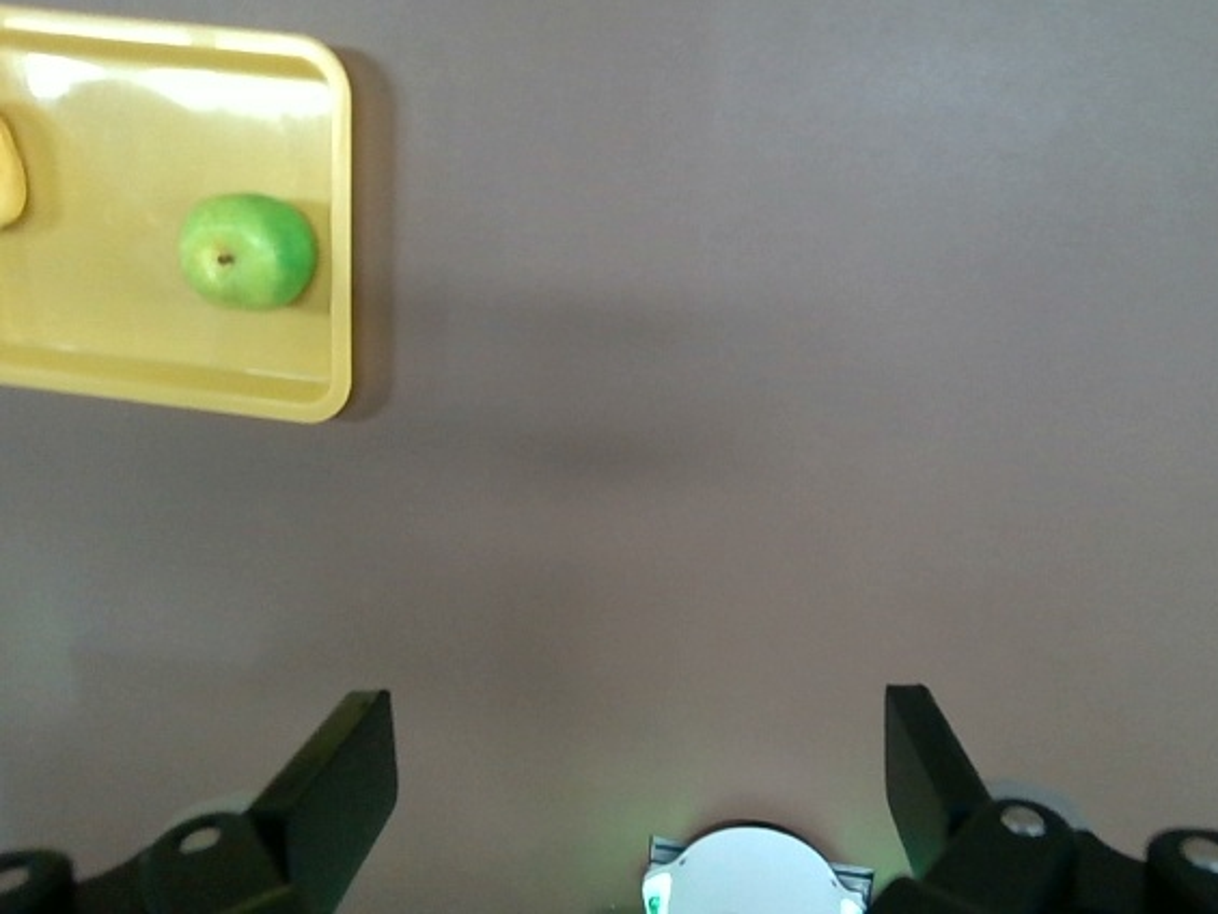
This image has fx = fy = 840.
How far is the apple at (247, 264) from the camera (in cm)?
54.0
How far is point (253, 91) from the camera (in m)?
0.57
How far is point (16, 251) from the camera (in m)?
0.62
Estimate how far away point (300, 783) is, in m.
0.12
